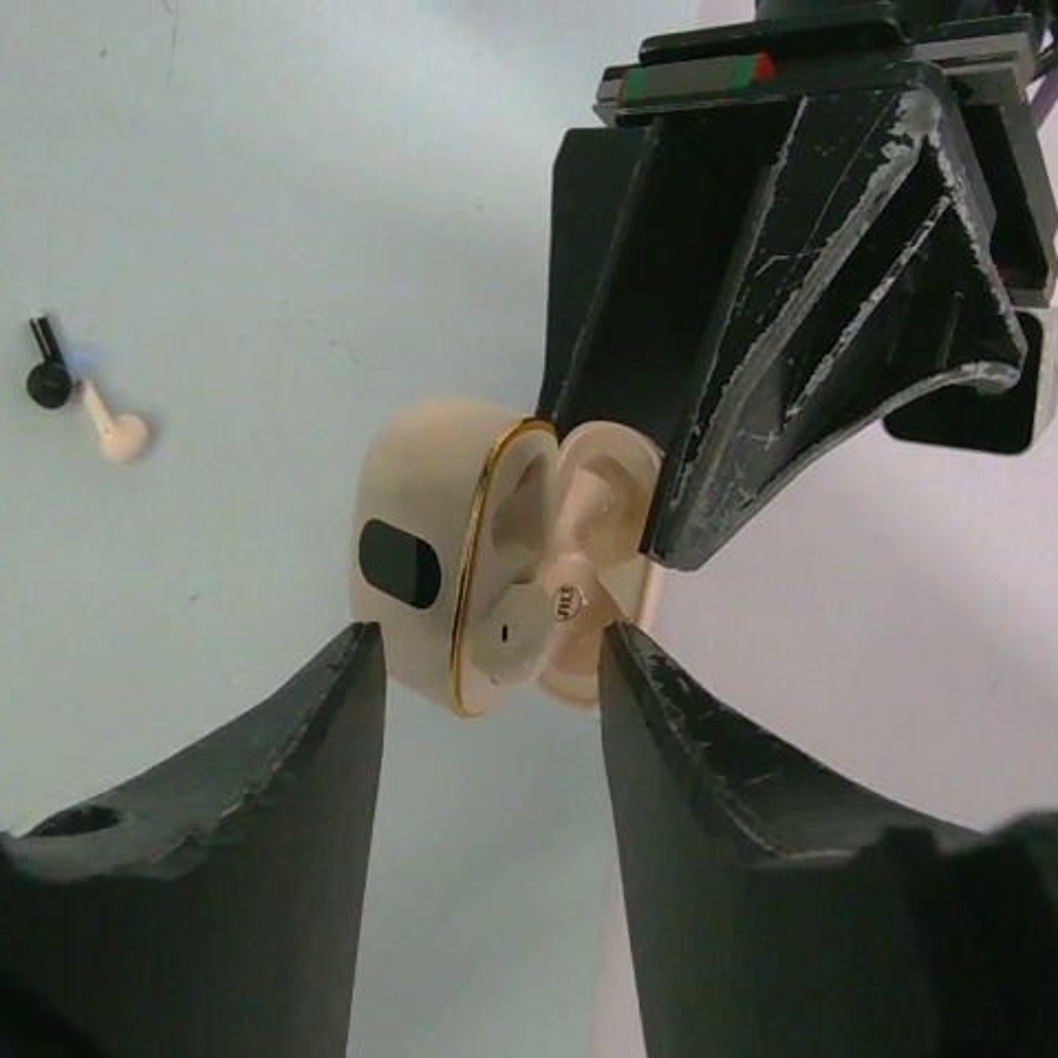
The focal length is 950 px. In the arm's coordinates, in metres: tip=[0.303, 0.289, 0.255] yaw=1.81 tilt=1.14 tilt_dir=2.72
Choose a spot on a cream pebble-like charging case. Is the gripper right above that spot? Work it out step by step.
Cream pebble-like charging case: at (503, 567)
Going straight down, the gripper lands at: (465, 637)
Offset right in the picture ≈ 0.005 m
Offset up in the picture ≈ 0.011 m
Picture right, in the arm's axes = (cos(yaw), sin(yaw)) = (cos(1.81), sin(1.81)) = (-0.237, 0.972)
Picture up, in the arm's axes = (-sin(yaw), cos(yaw)) = (-0.972, -0.237)
Move = offset right × picture right + offset up × picture up = 0.005 × (-0.237, 0.972) + 0.011 × (-0.972, -0.237) = (-0.012, 0.002) m
New position = tip + move = (0.303, 0.289) + (-0.012, 0.002) = (0.291, 0.291) m
Distance to move = √((-0.012)² + 0.002²) = 0.012 m
Lined up (within 0.02 m)? 0.012 < 0.02, so yes
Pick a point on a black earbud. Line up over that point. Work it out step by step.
Black earbud: at (49, 380)
Going straight down, the gripper lands at: (465, 637)
Offset right in the picture ≈ 0.047 m, after correcting for the viewing angle (in raw pixels, the point is left of the landing spot)
Offset up in the picture ≈ 0.054 m
Picture right, in the arm's axes = (cos(yaw), sin(yaw)) = (cos(1.81), sin(1.81)) = (-0.237, 0.972)
Picture up, in the arm's axes = (-sin(yaw), cos(yaw)) = (-0.972, -0.237)
Move = offset right × picture right + offset up × picture up = 0.047 × (-0.237, 0.972) + 0.054 × (-0.972, -0.237) = (-0.064, 0.033) m
New position = tip + move = (0.303, 0.289) + (-0.064, 0.033) = (0.239, 0.322) m
Distance to move = √((-0.064)² + 0.033²) = 0.072 m
Lined up before moving (within 0.02 m)? 0.072 ≥ 0.02, so no
